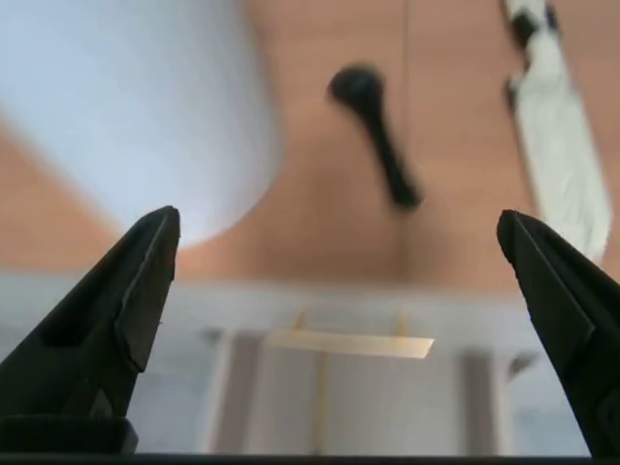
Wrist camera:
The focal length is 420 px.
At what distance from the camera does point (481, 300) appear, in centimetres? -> 26.8cm
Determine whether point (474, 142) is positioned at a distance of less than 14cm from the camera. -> no
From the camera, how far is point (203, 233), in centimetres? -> 29.9cm
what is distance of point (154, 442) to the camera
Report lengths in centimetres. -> 103.3cm
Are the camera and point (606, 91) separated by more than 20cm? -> yes
